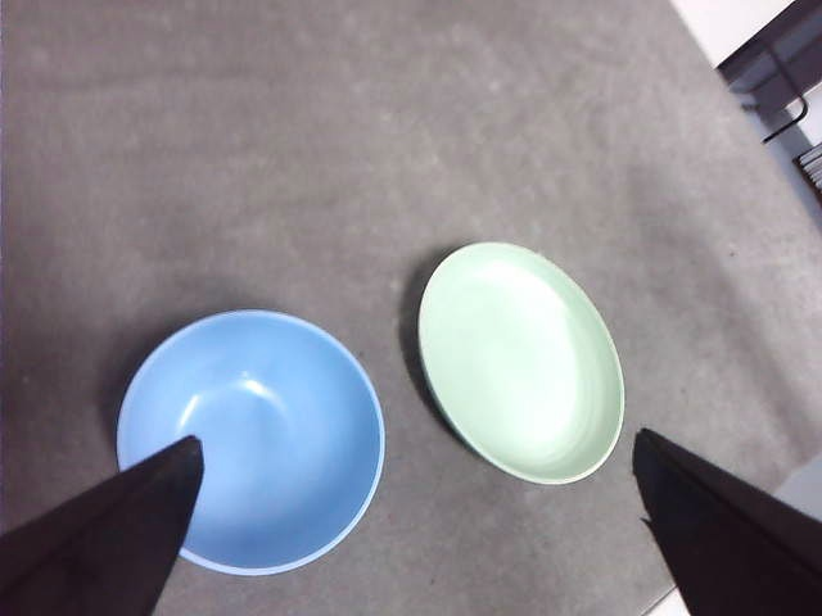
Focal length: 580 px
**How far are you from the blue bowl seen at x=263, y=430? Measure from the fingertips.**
10.3 inches

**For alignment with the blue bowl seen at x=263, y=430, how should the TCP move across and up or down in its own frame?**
left 3.8 inches, down 4.9 inches

